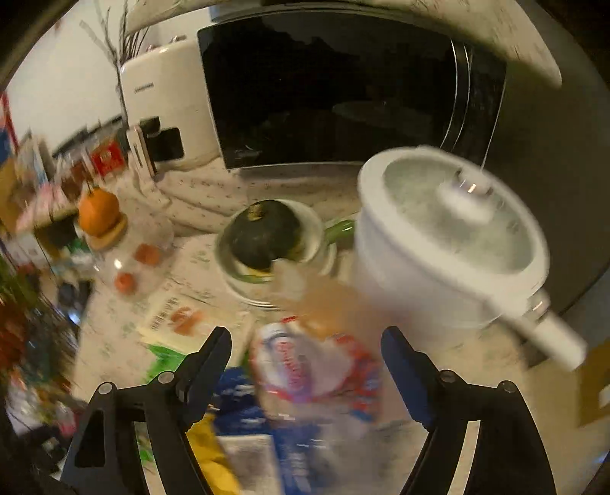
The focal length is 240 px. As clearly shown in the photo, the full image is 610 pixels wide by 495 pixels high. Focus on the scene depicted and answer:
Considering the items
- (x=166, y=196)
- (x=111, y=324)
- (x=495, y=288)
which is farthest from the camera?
(x=166, y=196)

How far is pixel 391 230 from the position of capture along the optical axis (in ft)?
0.548

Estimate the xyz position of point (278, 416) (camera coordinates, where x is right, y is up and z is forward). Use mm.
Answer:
(-31, -164, 220)

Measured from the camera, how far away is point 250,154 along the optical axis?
31.2 cm

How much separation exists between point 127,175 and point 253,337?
0.476 meters

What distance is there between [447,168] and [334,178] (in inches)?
7.71

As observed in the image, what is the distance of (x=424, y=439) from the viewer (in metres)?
0.203

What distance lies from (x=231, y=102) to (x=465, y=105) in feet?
1.065

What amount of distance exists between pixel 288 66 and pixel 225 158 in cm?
16.7

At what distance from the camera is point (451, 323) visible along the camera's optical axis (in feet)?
0.590

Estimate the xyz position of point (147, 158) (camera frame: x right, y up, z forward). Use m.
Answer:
(-0.295, 0.203, 0.328)

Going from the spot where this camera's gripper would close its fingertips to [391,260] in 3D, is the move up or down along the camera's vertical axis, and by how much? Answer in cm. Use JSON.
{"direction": "up", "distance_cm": 4.3}

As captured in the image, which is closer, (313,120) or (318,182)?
(313,120)

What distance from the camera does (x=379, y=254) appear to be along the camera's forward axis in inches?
8.36

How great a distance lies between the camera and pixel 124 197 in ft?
1.295

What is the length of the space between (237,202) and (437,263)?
0.366 m

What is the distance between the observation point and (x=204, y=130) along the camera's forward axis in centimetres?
36.9

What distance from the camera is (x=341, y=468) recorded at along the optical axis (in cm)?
19.3

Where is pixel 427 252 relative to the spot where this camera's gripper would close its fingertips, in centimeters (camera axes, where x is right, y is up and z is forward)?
(8.5, 4.7, 2.3)

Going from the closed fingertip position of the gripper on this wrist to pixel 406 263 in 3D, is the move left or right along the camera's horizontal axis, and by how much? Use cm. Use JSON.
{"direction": "right", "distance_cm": 7.9}

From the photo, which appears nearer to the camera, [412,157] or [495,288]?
[495,288]

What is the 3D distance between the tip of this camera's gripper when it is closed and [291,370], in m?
0.108

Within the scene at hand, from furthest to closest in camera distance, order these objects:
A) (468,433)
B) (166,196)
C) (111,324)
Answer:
(166,196), (111,324), (468,433)

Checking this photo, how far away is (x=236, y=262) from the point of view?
283 millimetres

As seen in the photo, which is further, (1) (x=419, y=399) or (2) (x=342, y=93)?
(2) (x=342, y=93)

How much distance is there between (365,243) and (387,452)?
0.249 metres

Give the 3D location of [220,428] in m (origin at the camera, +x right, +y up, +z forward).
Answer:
(-0.087, -0.162, 0.185)
